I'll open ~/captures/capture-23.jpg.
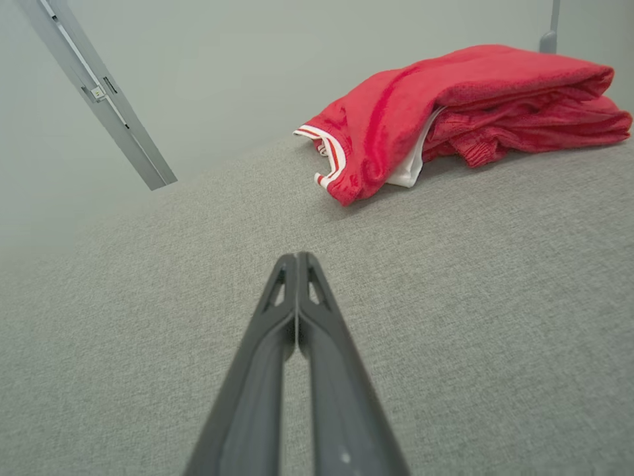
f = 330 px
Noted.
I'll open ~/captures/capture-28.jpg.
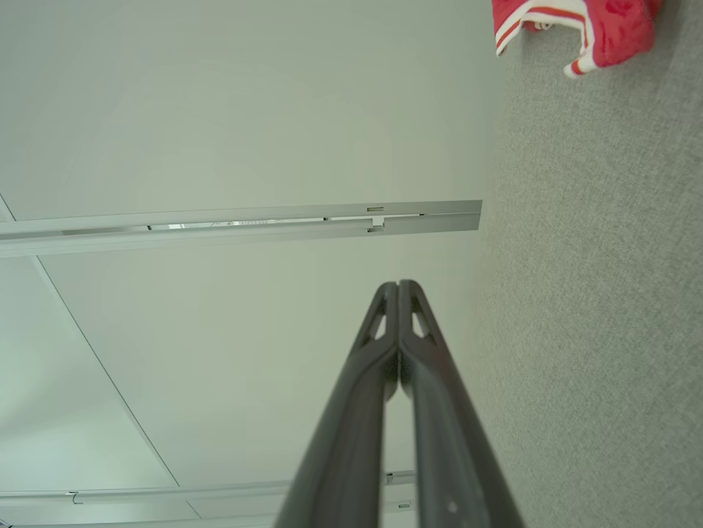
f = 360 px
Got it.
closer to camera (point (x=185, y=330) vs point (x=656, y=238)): point (x=656, y=238)
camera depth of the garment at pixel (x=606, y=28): 14.0 cm
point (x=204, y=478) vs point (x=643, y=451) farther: point (x=204, y=478)
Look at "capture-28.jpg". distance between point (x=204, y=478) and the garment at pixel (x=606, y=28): 152.8 cm
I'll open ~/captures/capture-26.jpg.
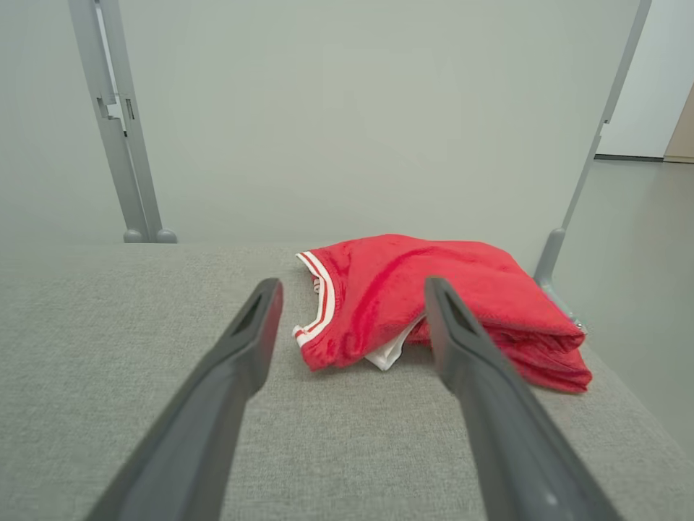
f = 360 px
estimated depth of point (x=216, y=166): 72.3 cm
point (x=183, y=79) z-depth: 63.9 cm
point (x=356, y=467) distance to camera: 21.5 cm
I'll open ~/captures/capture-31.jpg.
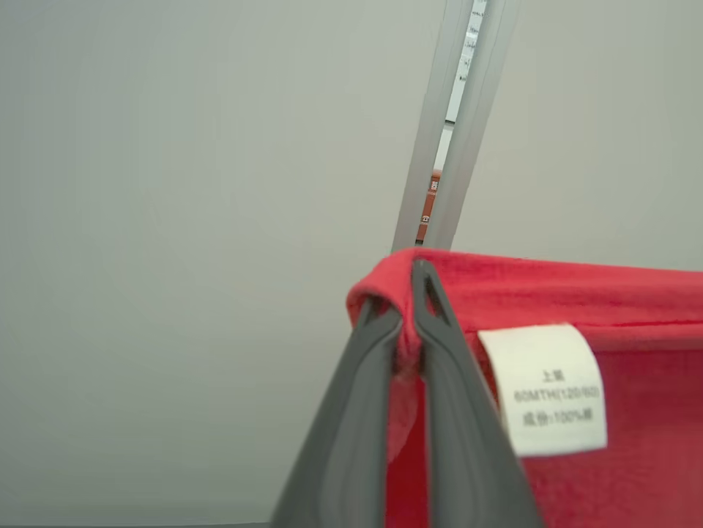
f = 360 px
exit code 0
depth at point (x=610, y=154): 41.3 cm
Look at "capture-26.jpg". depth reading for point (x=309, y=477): 20.8 cm
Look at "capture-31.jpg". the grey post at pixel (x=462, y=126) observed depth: 39.2 cm
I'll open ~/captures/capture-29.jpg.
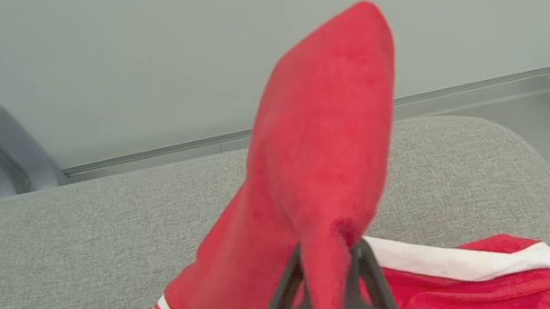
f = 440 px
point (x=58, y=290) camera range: 29.7 cm
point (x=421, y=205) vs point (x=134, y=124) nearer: point (x=421, y=205)
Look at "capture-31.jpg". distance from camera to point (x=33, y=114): 38.9 cm
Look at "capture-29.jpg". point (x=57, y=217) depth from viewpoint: 34.3 cm
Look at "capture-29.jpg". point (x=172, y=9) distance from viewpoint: 59.3 cm
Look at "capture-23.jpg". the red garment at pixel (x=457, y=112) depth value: 24.5 cm
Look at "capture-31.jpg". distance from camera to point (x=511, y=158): 41.3 cm
